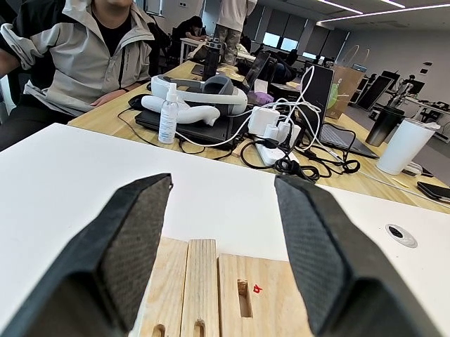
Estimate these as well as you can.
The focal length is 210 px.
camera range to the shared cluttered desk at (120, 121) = 572 millimeters
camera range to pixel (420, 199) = 591 millimeters
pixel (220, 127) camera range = 609 millimeters
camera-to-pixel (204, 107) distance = 574 millimeters
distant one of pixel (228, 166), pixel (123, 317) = pixel (228, 166)
